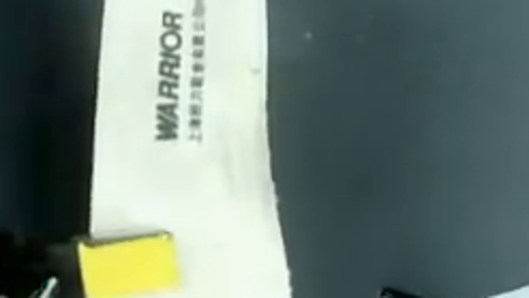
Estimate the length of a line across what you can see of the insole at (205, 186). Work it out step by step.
Real size ≈ 7.4 cm
Edge pixels: (90, 197), (274, 180)
Size in pixels = √((274 - 90)² + (197 - 180)²) = 185 px
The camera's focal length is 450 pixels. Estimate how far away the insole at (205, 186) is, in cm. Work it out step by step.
Distance = focal length · real size / size in pixels = 450 · 7.4 / 185 = 18.0 cm
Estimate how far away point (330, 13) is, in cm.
30.7
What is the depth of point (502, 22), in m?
0.301
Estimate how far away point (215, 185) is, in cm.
17.9
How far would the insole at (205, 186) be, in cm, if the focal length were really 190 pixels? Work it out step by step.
Distance = focal length · real size / size in pixels = 190 · 7.4 / 185 = 7.6 cm
